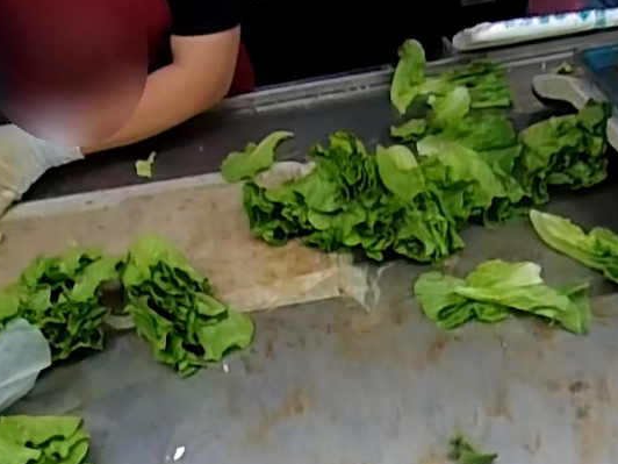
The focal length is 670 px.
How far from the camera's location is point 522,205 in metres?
0.773

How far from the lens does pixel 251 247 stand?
77.5 centimetres

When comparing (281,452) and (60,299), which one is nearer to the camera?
(281,452)

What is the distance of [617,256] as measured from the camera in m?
0.680

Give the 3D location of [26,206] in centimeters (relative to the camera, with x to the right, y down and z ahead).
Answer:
(-36.5, -3.3, 85.6)

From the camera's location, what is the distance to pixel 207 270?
0.747 meters

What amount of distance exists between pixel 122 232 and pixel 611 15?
2.540ft

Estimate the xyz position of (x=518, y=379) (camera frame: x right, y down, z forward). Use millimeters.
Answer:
(189, 133, 612)

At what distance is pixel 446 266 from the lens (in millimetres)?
720

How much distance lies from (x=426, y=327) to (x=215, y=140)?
44.1cm

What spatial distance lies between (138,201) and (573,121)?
0.530 metres

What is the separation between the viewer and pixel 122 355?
668 mm

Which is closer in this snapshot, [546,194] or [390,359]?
[390,359]

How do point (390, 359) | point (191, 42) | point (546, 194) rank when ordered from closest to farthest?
point (390, 359)
point (546, 194)
point (191, 42)

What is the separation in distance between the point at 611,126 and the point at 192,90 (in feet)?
1.669

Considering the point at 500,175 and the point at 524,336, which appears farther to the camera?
the point at 500,175

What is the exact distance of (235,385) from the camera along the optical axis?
2.056 feet

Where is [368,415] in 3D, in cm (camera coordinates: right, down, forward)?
(5.3, 16.2, 59.5)

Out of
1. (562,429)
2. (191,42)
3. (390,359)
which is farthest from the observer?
(191,42)

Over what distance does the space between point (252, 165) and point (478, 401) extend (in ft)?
1.421

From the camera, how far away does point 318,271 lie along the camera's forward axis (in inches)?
28.96

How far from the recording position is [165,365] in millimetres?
641

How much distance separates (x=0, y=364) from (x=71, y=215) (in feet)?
1.014
